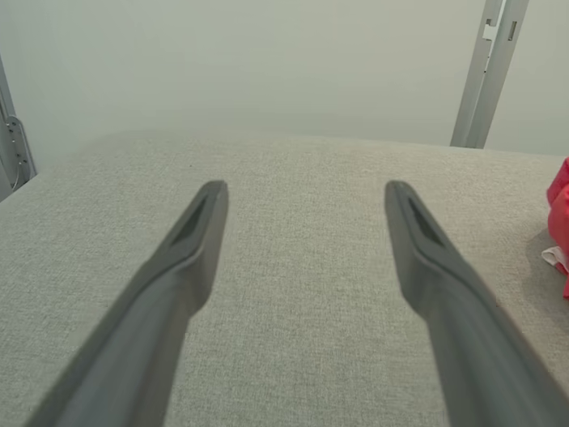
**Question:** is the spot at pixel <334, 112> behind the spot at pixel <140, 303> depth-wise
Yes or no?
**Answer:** yes

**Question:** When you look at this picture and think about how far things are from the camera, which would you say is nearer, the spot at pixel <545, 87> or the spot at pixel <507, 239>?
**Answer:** spot at pixel <507, 239>

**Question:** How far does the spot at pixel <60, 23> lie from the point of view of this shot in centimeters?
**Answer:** 74.7

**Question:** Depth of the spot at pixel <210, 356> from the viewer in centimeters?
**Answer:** 24.9

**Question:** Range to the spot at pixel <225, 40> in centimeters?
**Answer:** 74.4

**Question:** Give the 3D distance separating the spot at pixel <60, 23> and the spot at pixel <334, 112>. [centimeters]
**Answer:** 57.9

